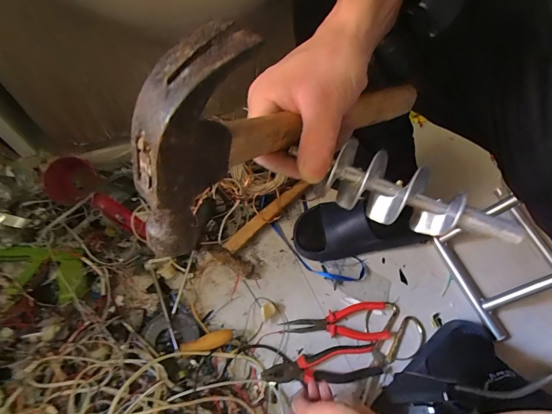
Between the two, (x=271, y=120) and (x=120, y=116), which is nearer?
(x=271, y=120)

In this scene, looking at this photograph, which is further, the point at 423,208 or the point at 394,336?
the point at 394,336

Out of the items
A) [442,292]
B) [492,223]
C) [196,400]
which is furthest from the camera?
[442,292]

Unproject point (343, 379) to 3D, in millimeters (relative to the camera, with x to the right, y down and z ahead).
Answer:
(113, 286, 558)

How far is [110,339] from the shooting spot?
548mm

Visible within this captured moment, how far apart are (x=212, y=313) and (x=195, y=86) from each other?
510 mm

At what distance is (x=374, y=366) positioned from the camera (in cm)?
57.5

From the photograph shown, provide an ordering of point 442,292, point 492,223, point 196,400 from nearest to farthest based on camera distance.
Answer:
point 492,223
point 196,400
point 442,292

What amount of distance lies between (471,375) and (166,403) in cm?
43.2

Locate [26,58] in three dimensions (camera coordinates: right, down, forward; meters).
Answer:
(-0.336, -0.200, 0.453)

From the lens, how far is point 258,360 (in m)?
0.567

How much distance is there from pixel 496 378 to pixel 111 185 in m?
0.692

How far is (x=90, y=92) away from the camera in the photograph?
20.83 inches

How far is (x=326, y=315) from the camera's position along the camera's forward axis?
606mm

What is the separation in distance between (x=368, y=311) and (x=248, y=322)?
21.9 cm

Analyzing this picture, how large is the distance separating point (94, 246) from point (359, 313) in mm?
495

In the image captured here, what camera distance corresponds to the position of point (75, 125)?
1.898ft

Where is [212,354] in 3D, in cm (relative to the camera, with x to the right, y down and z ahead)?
(-10.3, 23.9, 54.5)

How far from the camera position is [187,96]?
0.522ft

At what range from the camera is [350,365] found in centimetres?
57.0

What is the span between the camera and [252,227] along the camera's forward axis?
0.654 m

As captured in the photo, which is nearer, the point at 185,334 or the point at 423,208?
the point at 423,208

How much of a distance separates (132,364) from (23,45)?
478 mm
